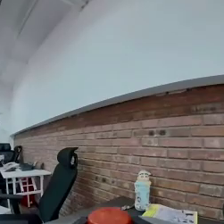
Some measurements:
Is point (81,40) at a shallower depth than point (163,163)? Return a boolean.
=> False
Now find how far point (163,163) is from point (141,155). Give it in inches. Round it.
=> About 6 inches.
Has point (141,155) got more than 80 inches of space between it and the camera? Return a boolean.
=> False
